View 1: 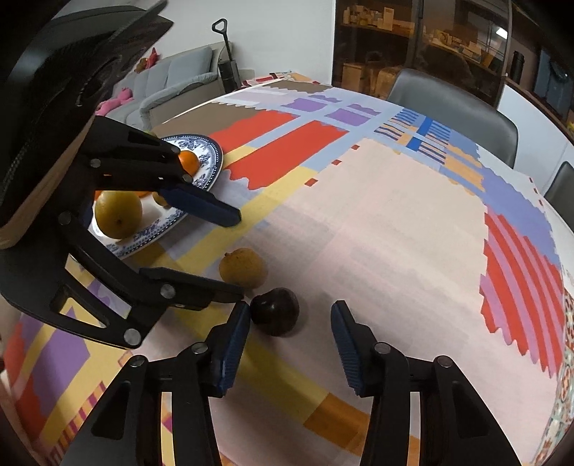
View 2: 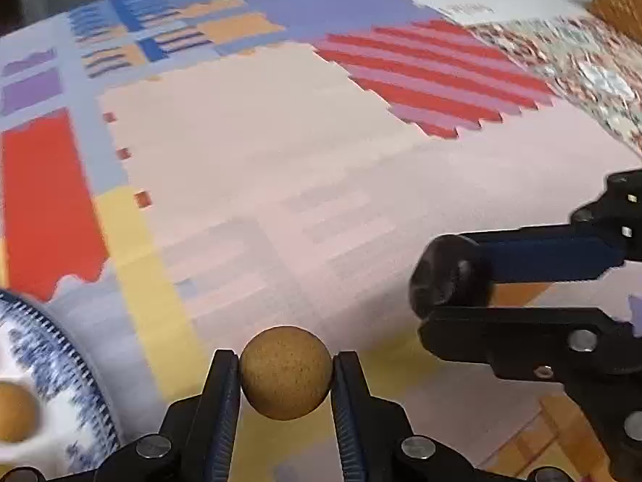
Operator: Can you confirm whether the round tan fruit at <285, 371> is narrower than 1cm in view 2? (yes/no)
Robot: no
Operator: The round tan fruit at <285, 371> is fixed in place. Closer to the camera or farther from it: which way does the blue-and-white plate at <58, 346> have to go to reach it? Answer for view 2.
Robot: closer
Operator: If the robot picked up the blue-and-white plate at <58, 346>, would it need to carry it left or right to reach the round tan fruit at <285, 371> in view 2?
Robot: right
